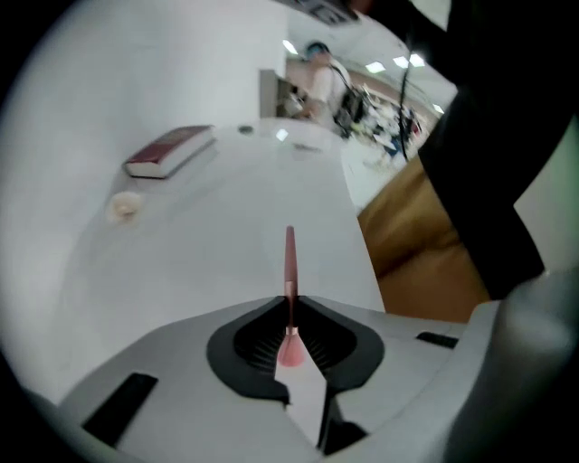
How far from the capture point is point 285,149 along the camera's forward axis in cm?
35.8

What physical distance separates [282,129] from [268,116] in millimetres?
631

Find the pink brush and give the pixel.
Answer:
(289,252)

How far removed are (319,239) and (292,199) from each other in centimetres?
8.8

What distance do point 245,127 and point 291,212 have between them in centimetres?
48.7

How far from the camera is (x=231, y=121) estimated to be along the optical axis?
61.1 centimetres

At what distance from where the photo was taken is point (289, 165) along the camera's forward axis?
1.002 ft

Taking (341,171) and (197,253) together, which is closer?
(197,253)

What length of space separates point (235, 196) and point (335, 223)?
0.174 metres

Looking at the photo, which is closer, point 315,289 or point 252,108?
point 315,289

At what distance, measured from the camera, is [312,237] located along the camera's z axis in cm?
19.7

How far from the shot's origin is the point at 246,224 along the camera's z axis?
0.193m

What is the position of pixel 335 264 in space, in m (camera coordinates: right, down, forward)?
(0.063, 0.046, 0.178)

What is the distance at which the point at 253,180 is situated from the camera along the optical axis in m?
0.253

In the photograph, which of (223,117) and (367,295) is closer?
(367,295)

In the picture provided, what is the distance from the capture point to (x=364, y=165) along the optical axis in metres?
2.059

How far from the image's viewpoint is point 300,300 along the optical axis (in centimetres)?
9.2

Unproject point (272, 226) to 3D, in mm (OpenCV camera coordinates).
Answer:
(-24, -7, 197)
